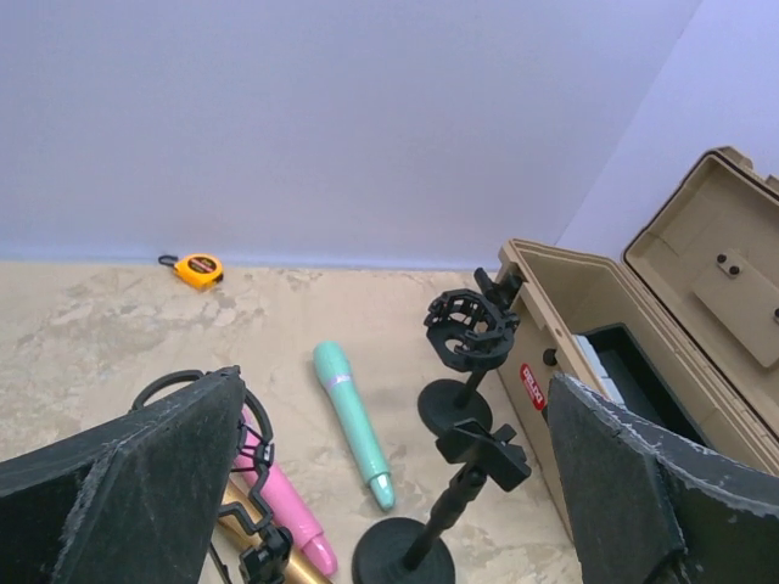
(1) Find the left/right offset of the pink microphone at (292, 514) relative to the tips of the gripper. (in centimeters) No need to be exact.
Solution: left by 12 cm
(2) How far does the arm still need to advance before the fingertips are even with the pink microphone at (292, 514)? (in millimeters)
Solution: about 102 mm
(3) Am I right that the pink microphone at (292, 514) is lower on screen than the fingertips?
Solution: yes
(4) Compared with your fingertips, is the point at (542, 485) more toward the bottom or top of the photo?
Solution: bottom
